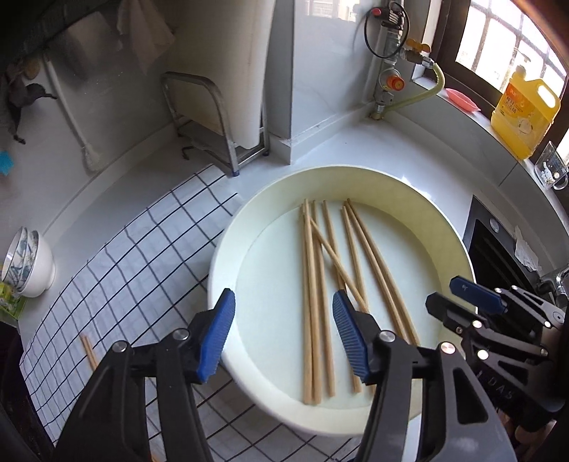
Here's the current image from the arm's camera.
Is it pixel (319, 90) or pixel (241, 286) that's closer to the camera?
Pixel (241, 286).
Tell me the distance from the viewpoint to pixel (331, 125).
14.8 inches.
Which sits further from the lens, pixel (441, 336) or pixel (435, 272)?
Pixel (435, 272).
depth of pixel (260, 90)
8.4 inches.
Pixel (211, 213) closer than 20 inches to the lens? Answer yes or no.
Yes.
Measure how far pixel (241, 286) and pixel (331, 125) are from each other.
13.3 inches.
